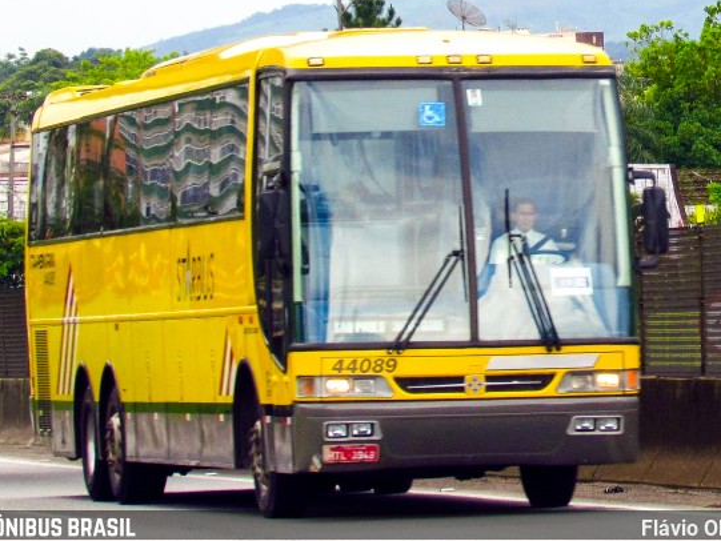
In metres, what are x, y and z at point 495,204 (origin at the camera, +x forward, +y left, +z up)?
(15.64, -0.91, 0.45)

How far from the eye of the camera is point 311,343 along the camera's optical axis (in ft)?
50.0

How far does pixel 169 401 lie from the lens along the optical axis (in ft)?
61.0

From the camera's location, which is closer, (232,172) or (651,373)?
(232,172)

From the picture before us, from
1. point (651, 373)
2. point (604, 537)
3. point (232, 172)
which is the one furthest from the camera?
point (651, 373)

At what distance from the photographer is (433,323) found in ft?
50.3

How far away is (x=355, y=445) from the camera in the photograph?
1514cm

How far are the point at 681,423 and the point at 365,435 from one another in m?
4.40

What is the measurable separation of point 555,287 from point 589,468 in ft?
15.4

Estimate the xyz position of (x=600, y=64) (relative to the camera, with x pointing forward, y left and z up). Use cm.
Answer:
(1608, -166, 143)

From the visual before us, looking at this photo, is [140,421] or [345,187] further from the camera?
[140,421]

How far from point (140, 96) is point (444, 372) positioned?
17.1ft

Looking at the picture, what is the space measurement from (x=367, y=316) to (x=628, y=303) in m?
1.83

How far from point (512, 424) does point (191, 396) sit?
357 cm

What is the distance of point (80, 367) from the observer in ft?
70.5

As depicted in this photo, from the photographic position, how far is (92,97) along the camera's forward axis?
2129cm

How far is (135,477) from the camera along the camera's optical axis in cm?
1981

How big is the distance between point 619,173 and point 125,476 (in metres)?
5.88

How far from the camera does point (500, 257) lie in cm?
1555

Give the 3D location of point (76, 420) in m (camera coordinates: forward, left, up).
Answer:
(21.63, 2.65, -1.40)

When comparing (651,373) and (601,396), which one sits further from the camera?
(651,373)

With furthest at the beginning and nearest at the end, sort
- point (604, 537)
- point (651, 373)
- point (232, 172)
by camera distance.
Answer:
point (651, 373)
point (232, 172)
point (604, 537)

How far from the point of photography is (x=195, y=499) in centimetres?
2006
